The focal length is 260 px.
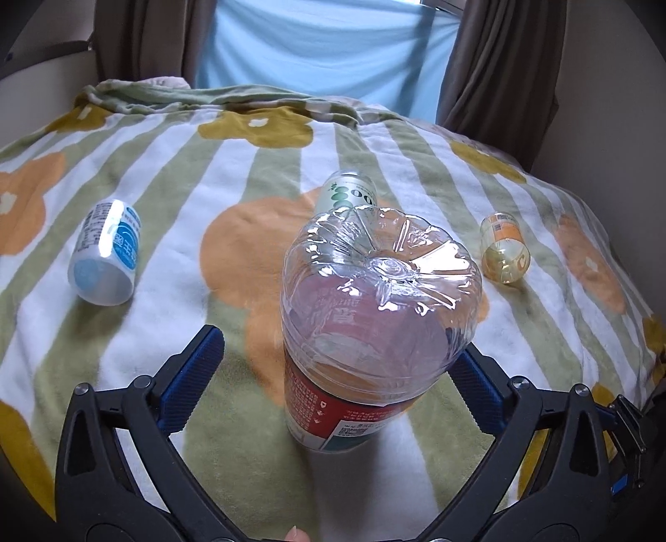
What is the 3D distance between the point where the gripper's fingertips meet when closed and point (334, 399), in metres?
0.064

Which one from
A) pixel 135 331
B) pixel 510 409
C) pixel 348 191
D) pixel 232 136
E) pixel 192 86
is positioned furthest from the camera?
pixel 192 86

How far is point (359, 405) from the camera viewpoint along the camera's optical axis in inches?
2.61

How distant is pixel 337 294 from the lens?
0.217 feet

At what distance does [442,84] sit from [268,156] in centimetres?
99.9

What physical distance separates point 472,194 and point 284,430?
45.6 centimetres

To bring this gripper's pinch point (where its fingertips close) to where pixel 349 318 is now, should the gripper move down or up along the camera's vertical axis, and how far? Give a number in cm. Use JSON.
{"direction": "up", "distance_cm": 1.9}

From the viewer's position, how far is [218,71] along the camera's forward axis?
0.801 m

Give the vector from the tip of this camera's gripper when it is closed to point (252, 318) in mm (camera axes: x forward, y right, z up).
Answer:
(43, -58, -10)

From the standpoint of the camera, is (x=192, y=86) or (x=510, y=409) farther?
(x=192, y=86)

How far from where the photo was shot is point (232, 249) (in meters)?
0.221

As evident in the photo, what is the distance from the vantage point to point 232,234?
0.236m

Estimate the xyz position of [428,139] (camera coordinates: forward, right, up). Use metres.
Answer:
(0.520, 0.217, 0.265)

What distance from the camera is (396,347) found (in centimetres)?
6.1

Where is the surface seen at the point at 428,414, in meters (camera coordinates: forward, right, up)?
(0.135, 0.062, -0.103)

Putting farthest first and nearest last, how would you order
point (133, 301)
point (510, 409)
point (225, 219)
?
point (225, 219) → point (133, 301) → point (510, 409)

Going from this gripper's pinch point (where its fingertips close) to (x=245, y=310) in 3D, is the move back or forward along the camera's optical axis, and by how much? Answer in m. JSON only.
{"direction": "forward", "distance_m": 0.047}

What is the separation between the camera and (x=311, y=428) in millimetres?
90

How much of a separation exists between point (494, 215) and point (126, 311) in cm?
39.6

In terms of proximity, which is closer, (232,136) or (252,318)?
(252,318)

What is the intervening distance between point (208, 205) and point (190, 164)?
0.122 meters

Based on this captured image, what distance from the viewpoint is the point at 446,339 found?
0.214ft

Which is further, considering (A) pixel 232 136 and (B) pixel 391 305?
(A) pixel 232 136

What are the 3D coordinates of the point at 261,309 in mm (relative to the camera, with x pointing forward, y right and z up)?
(182, -53, -40)

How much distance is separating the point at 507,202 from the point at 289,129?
0.459m

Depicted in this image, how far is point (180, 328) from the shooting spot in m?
0.149

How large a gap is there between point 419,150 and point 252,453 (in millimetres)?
546
